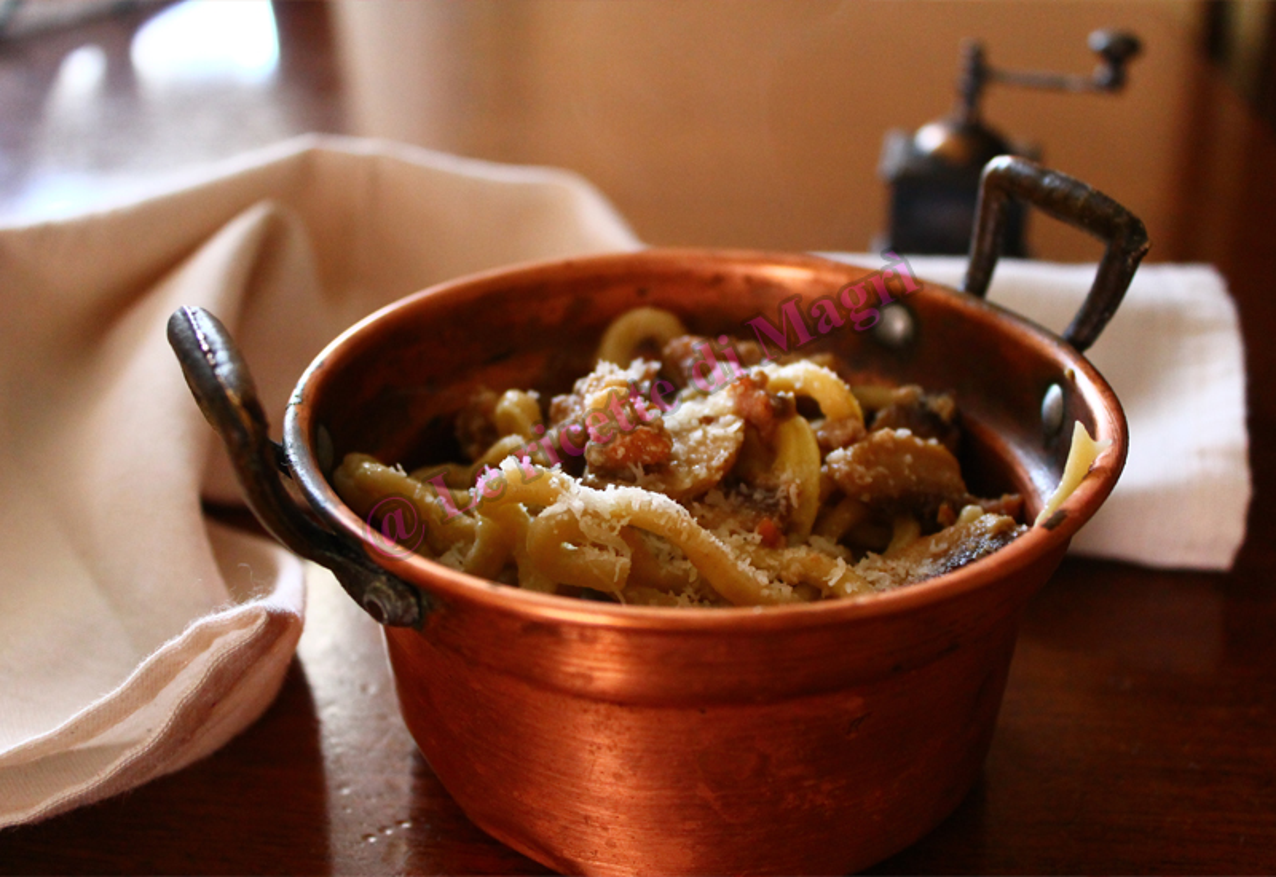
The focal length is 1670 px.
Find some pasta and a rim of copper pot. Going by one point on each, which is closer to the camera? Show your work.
Pasta: at (696, 480), depth ≈ 30.9 cm
Rim of copper pot: at (705, 617), depth ≈ 24.5 cm
Compare the depths: 24.5 < 30.9
Answer: rim of copper pot
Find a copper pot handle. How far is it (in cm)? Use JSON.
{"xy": [270, 461], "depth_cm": 25.9}
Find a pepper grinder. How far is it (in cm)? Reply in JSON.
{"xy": [970, 145], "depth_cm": 51.5}
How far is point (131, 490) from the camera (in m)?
0.350
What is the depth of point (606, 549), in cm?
28.9
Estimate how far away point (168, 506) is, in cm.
34.6
